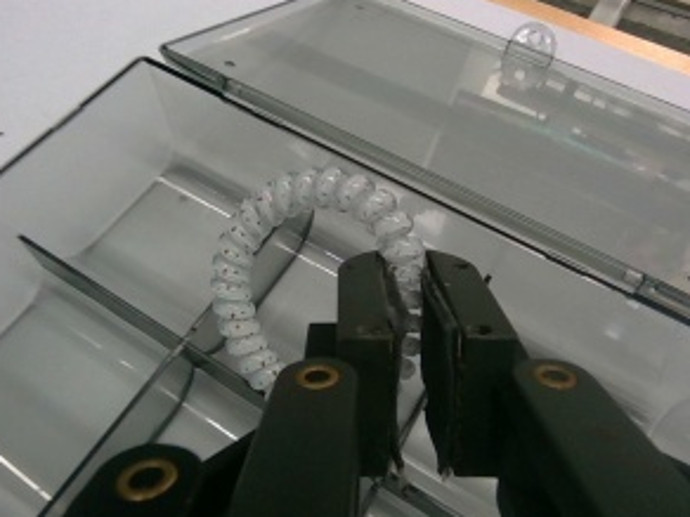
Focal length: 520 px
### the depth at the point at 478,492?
0.132 metres

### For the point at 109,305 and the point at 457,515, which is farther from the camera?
The point at 109,305

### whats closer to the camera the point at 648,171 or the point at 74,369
The point at 74,369

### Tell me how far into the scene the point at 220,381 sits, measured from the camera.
0.144 metres

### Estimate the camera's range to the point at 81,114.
0.144 metres

